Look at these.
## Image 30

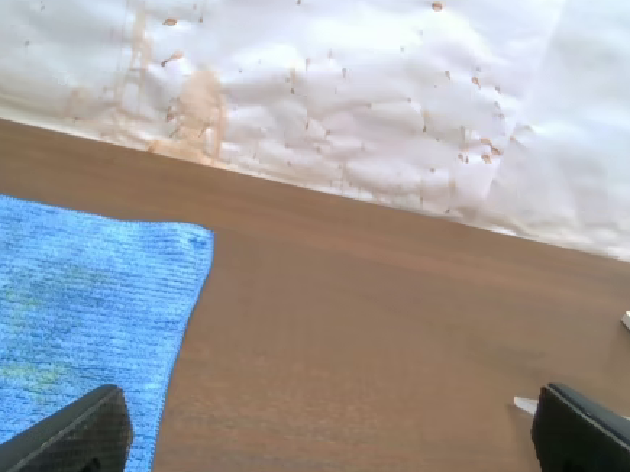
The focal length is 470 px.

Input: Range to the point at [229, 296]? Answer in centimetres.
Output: 38.9 cm
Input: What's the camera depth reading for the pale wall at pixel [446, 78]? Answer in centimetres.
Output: 56.1 cm
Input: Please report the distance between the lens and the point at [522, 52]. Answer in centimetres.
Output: 55.1 cm
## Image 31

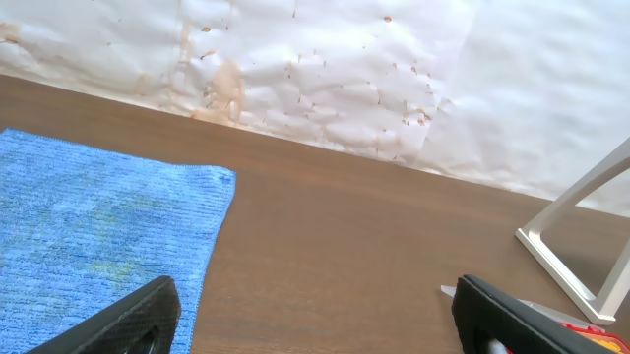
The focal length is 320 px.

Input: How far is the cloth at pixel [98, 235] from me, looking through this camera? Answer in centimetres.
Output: 30.2 cm
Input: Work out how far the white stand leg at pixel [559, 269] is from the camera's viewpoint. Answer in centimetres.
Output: 43.6 cm
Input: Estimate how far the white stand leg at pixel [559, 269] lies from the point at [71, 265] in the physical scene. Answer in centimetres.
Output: 57.6 cm
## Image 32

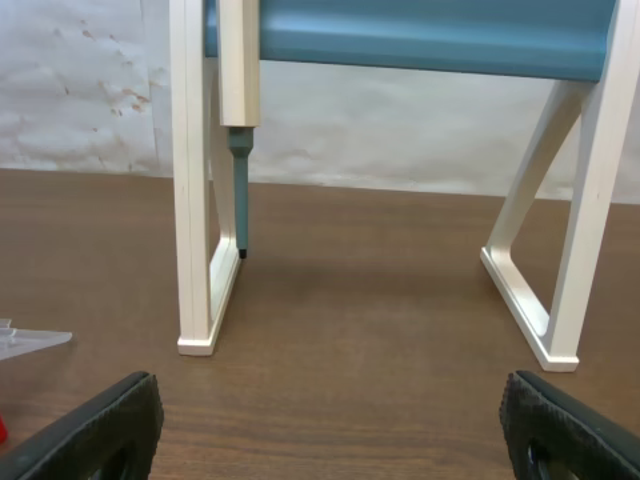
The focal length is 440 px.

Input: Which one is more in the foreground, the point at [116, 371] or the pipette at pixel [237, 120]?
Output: The pipette at pixel [237, 120]
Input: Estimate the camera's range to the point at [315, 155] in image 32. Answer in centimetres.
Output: 60.7 cm
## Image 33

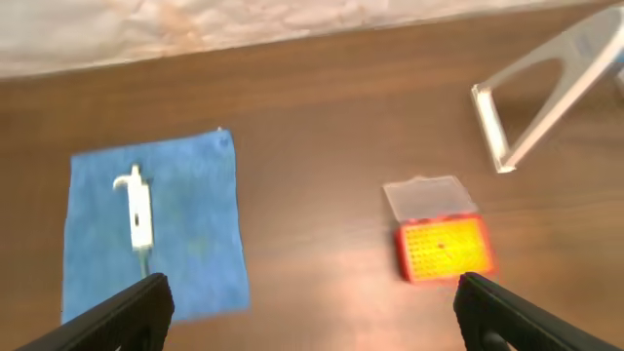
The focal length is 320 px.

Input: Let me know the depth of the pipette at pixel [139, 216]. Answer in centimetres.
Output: 50.9 cm
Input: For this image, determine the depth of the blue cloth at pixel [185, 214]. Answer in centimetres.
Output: 52.3 cm
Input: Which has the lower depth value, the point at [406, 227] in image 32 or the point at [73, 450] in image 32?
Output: The point at [73, 450] in image 32
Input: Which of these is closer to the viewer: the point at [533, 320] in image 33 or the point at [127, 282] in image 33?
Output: The point at [533, 320] in image 33
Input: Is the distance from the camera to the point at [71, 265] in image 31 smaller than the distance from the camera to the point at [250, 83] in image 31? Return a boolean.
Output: True
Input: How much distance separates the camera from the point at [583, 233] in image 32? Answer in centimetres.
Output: 29.4 cm
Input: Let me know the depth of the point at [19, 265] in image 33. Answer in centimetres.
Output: 50.1 cm
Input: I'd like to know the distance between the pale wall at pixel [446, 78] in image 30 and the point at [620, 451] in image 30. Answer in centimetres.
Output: 55.3 cm
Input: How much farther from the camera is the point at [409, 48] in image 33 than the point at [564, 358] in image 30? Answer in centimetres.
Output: 18.5 cm
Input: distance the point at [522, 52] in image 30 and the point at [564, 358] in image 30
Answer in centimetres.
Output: 35.2 cm
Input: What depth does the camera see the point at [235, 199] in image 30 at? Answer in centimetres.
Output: 53.8 cm
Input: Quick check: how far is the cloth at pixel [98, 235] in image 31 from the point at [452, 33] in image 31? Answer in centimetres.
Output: 58.7 cm
